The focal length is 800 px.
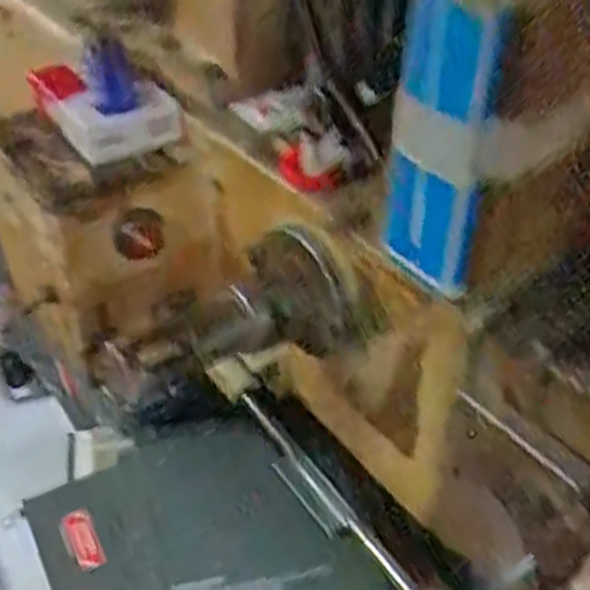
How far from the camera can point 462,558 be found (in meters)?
0.448

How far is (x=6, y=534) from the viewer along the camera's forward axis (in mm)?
609

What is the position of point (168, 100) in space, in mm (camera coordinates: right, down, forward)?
(-70, -107, 443)

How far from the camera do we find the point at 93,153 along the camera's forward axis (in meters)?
0.434

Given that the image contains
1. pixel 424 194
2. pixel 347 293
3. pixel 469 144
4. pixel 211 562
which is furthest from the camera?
pixel 211 562

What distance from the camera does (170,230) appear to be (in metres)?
0.463

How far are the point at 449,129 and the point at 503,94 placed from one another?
0.024 m

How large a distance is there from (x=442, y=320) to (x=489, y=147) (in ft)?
0.266

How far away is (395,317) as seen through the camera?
0.363m

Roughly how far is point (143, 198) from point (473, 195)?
0.214 meters

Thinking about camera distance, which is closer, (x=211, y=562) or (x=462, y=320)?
(x=462, y=320)

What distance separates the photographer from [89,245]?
1.494 ft

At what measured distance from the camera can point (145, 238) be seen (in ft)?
1.511

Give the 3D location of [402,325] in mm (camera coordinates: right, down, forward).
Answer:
(48, 14, 361)

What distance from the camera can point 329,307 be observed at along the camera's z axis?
403 mm

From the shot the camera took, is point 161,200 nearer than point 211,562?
Yes

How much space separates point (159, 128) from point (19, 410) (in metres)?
0.359

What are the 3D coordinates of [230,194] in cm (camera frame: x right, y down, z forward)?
(-3.7, -5.7, 45.6)

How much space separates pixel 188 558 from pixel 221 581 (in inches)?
1.02

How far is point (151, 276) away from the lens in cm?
47.9

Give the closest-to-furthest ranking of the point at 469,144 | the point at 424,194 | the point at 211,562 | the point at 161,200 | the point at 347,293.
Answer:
the point at 469,144
the point at 424,194
the point at 347,293
the point at 161,200
the point at 211,562

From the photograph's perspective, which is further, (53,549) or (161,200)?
(53,549)

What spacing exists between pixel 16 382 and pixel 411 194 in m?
0.517
